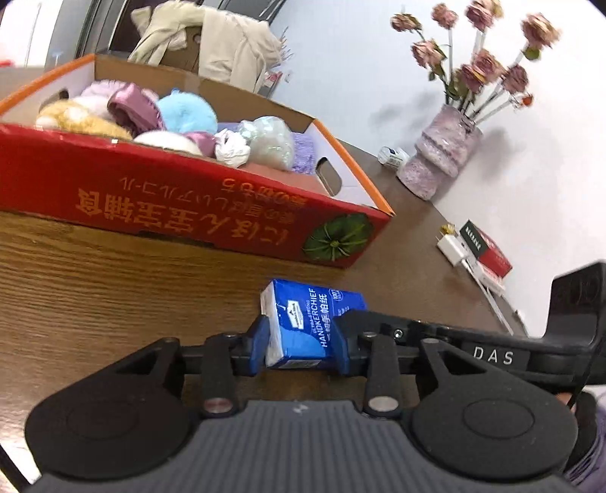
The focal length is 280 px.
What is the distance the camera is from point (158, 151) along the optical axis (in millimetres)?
137

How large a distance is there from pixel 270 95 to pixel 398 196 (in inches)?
63.27

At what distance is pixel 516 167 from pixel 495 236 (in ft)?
0.590

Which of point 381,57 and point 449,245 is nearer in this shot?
point 449,245

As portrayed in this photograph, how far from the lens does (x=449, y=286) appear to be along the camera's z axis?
0.381 m

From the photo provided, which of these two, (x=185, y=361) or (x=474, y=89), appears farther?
(x=474, y=89)

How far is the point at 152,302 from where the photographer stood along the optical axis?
0.149m

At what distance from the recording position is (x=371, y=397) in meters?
0.062

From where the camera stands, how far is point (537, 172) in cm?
46.0

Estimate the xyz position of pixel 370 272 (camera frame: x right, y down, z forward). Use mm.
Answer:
(73, 20, 293)

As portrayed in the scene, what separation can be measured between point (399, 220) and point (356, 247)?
24.0 centimetres

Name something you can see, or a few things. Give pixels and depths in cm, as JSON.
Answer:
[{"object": "blue tissue pack", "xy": [308, 323], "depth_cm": 16.1}, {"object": "red cardboard box", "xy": [181, 201], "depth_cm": 16.3}, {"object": "blue plush", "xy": [186, 112], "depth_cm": 25.9}, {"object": "white sponge", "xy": [166, 142], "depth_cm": 15.1}, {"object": "iridescent bag", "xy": [268, 145], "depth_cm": 25.7}, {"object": "white charger", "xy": [452, 250], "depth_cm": 44.2}]

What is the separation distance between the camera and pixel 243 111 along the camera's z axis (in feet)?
1.106

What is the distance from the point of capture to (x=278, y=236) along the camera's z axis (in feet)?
0.695

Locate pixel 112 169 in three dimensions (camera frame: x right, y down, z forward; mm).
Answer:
(-109, -48, 131)

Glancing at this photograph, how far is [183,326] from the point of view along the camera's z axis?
150mm

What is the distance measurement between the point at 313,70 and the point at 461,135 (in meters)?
1.123

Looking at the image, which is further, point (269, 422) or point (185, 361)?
point (185, 361)
